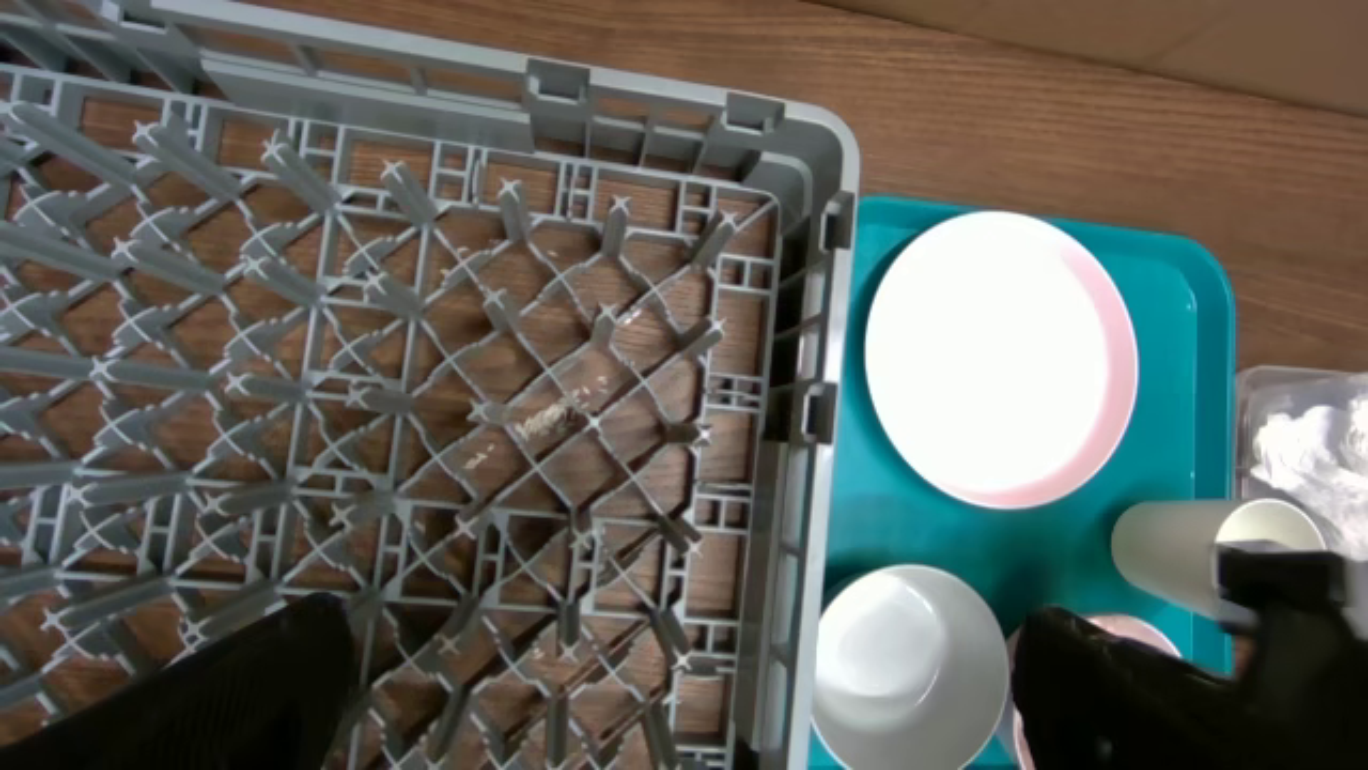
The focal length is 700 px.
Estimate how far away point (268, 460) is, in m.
0.37
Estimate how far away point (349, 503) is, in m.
0.37
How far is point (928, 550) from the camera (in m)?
0.44
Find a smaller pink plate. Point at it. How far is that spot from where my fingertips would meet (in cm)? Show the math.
Where the fingertips would meet: at (679, 632), depth ≈ 9.5 cm
Smaller pink plate: at (999, 339), depth ≈ 45.1 cm
Forward = object depth - fingertip depth = 45.1 - 9.5 = 35.6 cm
Right of the fingertips ≈ 20.4 cm
Down from the fingertips ≈ -6.5 cm
Distance = sqrt(forward^2 + right^2 + down^2) = sqrt(35.6^2 + 20.4^2 + (-6.5)^2) = 41.5 cm
